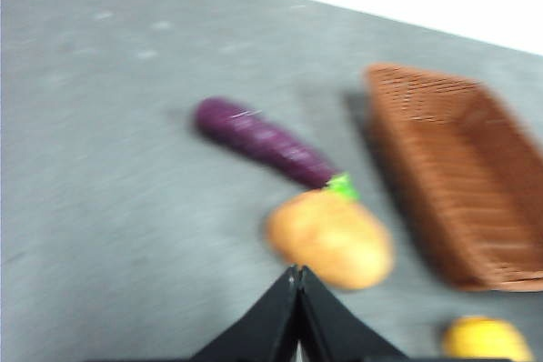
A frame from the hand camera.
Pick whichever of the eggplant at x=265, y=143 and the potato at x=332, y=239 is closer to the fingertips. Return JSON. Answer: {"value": "potato"}
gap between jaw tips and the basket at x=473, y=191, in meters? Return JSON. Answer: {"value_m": 0.396}
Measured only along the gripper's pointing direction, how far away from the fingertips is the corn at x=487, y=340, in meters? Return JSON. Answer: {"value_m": 0.122}
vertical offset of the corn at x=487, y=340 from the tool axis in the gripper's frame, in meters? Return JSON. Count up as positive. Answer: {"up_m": -0.124}
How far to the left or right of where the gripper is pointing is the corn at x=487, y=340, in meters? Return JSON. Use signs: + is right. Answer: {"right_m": 0.132}
